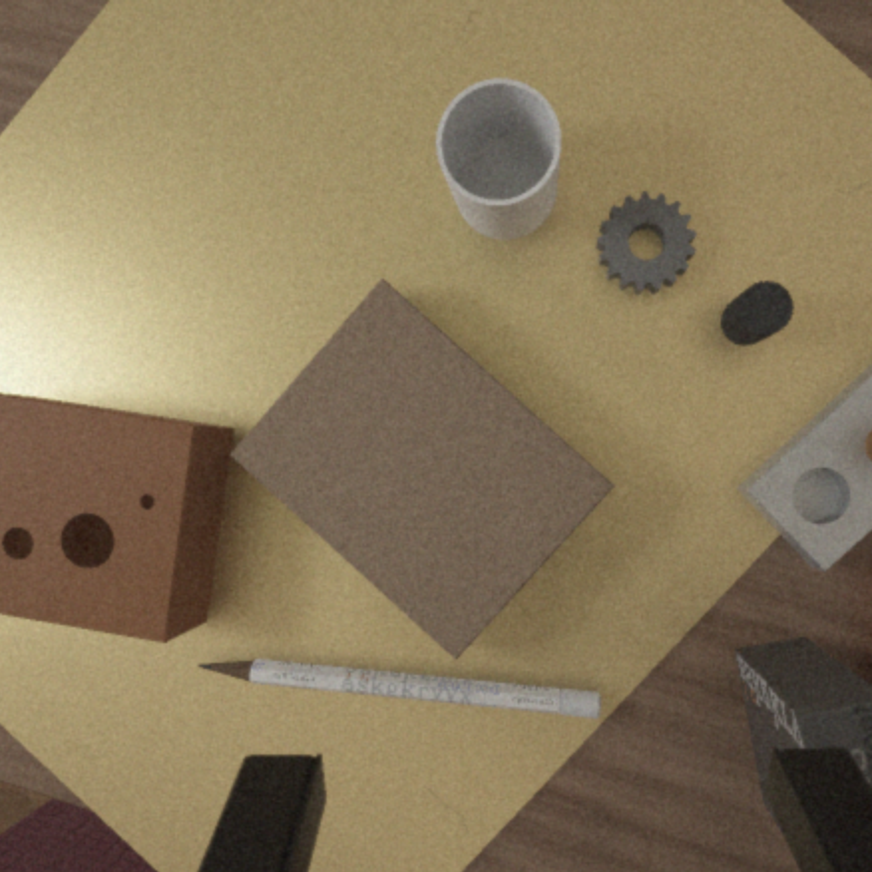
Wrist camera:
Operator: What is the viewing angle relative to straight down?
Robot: 8 degrees
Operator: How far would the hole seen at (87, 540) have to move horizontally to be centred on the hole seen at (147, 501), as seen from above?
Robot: 2.4 cm
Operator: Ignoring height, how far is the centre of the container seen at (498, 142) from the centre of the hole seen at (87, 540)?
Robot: 18.3 cm
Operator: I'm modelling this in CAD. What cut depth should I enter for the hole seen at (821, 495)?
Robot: 1.0 cm
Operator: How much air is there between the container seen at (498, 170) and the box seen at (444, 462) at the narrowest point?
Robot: 3.4 cm
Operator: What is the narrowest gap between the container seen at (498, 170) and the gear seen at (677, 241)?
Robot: 1.8 cm
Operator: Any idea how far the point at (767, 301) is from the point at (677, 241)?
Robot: 3.9 cm
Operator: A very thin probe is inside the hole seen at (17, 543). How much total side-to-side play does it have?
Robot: 1.1 cm
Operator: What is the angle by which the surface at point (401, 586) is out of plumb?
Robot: 90 degrees
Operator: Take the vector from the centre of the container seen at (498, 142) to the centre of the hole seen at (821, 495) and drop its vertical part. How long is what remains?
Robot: 15.1 cm
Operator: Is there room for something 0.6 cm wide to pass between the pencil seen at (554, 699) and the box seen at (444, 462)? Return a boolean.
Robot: True
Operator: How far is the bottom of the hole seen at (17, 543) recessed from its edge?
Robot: 0.6 cm
